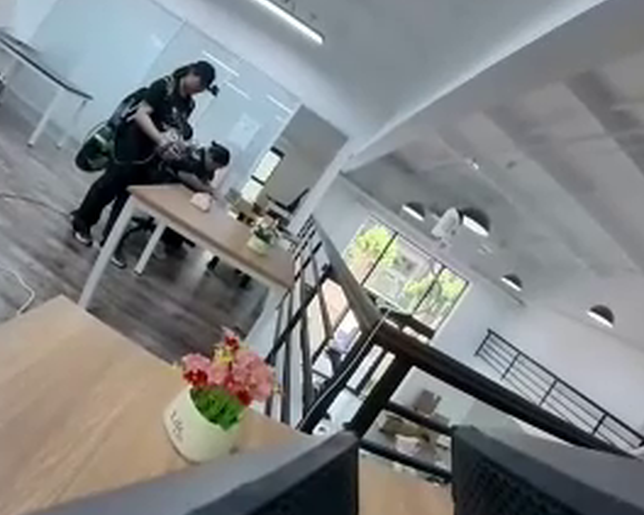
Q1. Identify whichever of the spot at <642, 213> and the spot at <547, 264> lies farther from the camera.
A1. the spot at <547, 264>

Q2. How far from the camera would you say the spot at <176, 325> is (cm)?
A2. 251 cm

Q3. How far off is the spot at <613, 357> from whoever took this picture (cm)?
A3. 474 cm

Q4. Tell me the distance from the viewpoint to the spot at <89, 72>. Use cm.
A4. 452 cm

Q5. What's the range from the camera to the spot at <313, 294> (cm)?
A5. 243 cm

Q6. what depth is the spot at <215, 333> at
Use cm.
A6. 274 cm

